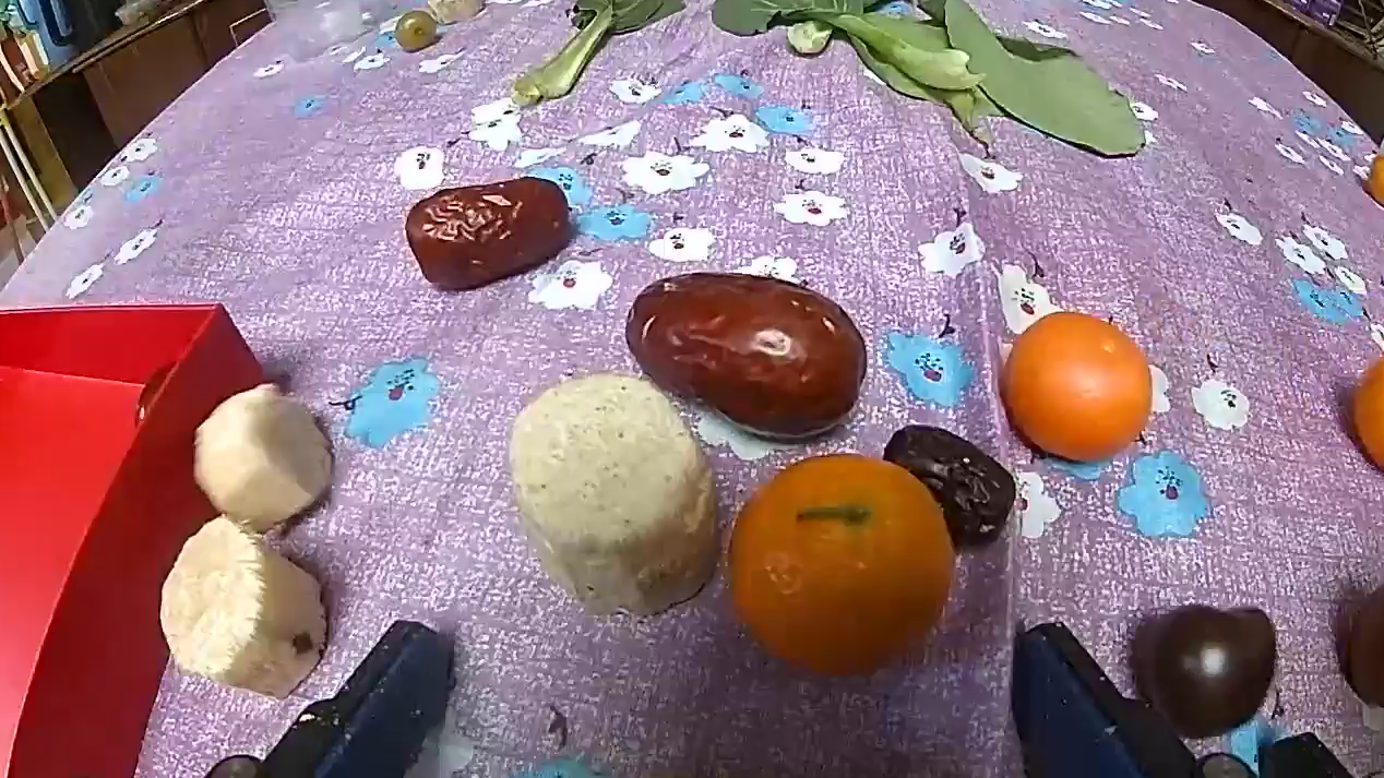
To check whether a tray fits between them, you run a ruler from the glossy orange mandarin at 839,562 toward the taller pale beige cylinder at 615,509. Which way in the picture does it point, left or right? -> Left
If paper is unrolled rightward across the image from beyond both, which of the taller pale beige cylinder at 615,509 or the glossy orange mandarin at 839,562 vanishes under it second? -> The glossy orange mandarin
